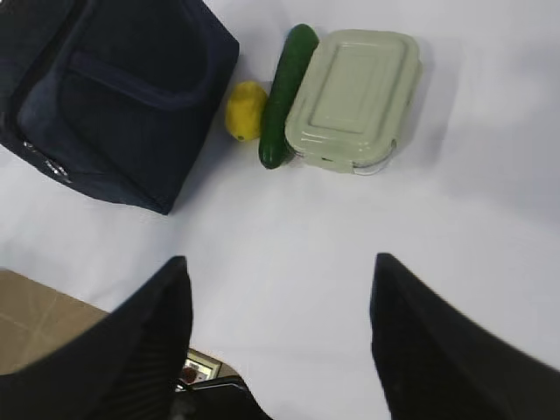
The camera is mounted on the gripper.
How far from the camera would you say the bag located at <114, 85> is?
[1] 12.9 cm [2] 33.2 cm [3] 20.7 cm
[2] 33.2 cm
on the wrist cam picture how far up or down is the bag located at <114, 85> from where the fingers aim
Measure in centimeters.
Up 1.2 cm
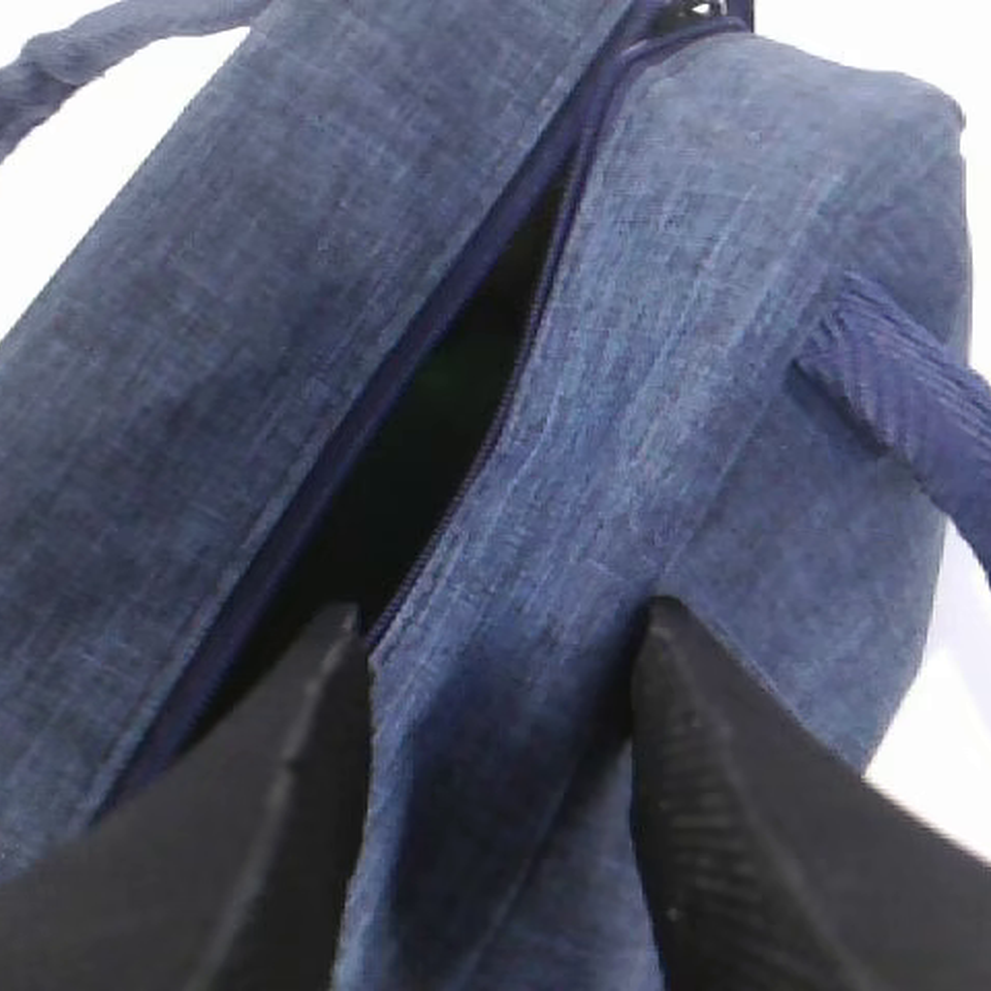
How far from the camera would you say the bag located at <725, 211> is?
[1] 21.5 cm [2] 38.5 cm [3] 12.1 cm
[3] 12.1 cm
on the wrist cam picture how far up or down is the strap handle located at <925, 407> from where the fingers aim
[1] up 3.1 cm [2] down 3.1 cm
[1] up 3.1 cm
